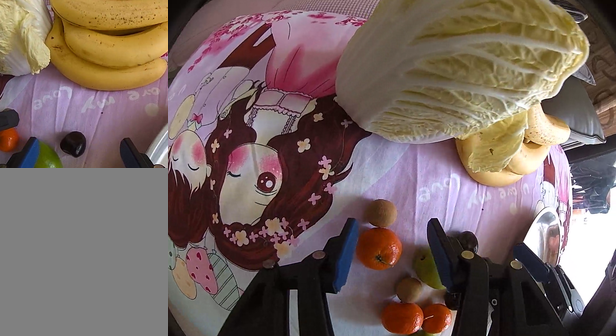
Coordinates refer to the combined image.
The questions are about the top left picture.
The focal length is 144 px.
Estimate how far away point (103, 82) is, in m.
0.17
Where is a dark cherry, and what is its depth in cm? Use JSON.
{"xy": [73, 144], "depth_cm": 15.5}
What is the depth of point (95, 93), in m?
0.19
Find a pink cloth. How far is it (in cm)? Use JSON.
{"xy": [99, 104], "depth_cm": 18.4}
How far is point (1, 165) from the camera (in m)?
0.07
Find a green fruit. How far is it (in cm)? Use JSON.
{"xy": [48, 165], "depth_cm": 14.6}
